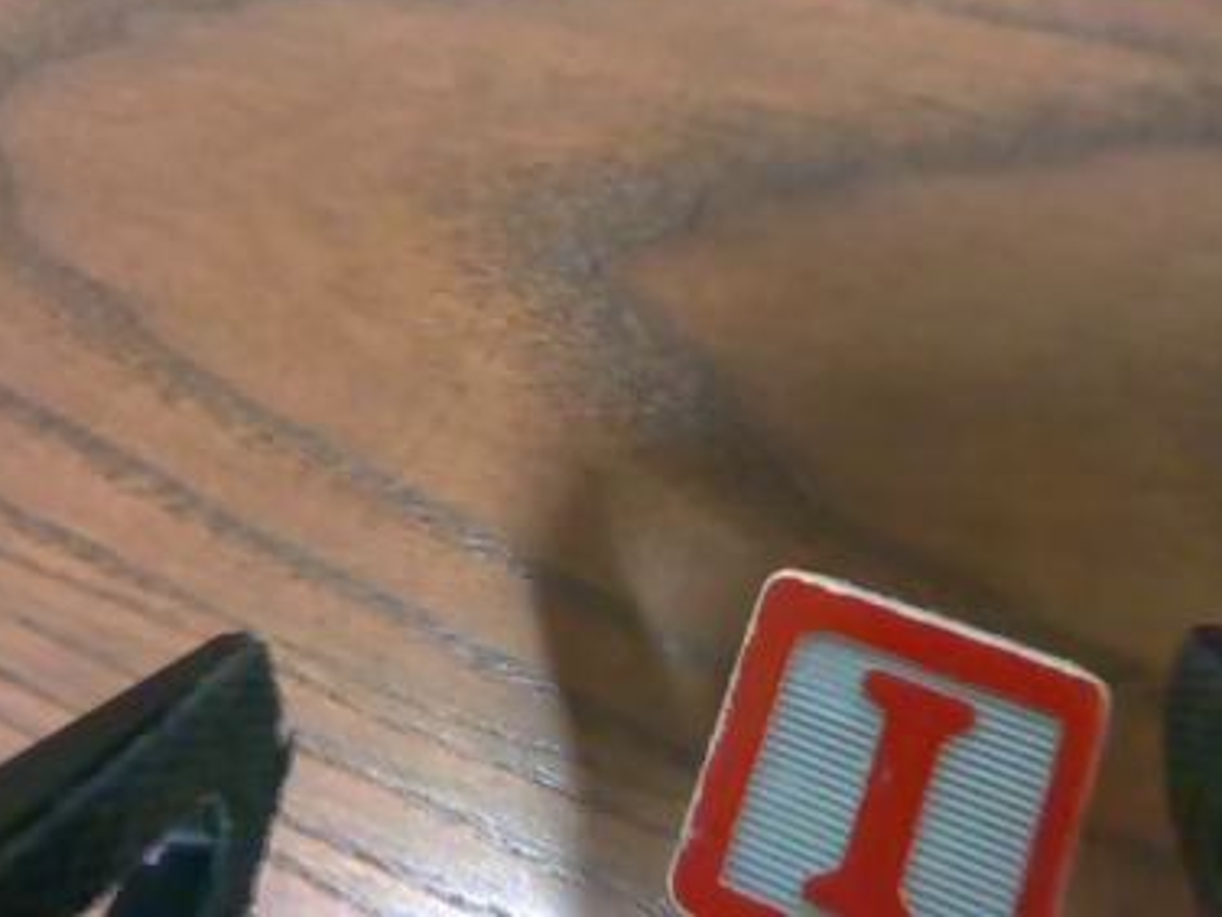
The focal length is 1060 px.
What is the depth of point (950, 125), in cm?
13.3
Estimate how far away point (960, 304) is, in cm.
12.7
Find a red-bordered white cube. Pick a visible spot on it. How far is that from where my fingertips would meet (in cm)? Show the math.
Where the fingertips would meet: at (702, 715), depth ≈ 9.5 cm
Red-bordered white cube: at (892, 791), depth ≈ 8.5 cm
Forward = object depth − fingertip depth = 8.5 − 9.5 = -1.0 cm
Right of the fingertips ≈ 1.5 cm
Down from the fingertips ≈ 0.3 cm
Total distance = √(forward² + right² + down²) = √((-1.0)² + 1.5² + 0.3²) = 1.8 cm
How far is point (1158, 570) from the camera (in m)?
0.114
